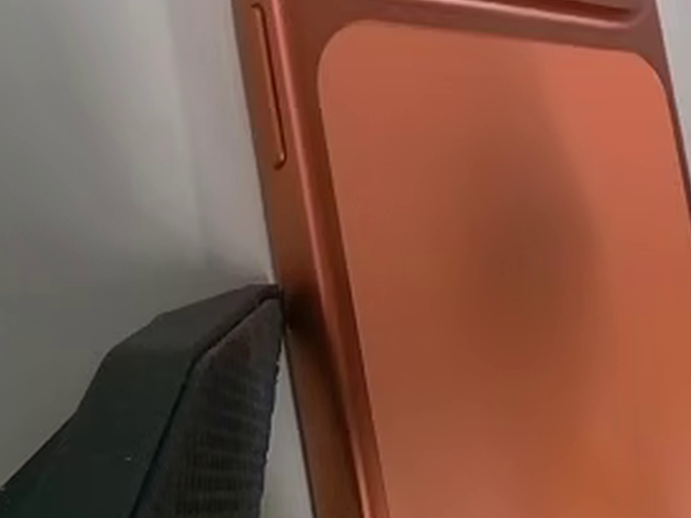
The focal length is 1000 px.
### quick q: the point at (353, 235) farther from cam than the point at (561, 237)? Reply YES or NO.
NO

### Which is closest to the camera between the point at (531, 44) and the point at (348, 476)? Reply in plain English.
The point at (348, 476) is the nearer one.

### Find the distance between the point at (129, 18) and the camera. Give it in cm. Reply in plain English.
The depth is 10.2 cm.

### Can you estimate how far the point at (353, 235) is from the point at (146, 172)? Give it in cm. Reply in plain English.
Close to 2.2 cm.

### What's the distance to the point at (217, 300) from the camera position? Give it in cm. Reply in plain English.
Looks like 10.2 cm.

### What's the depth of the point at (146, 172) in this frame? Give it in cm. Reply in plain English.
Depth: 10.1 cm.

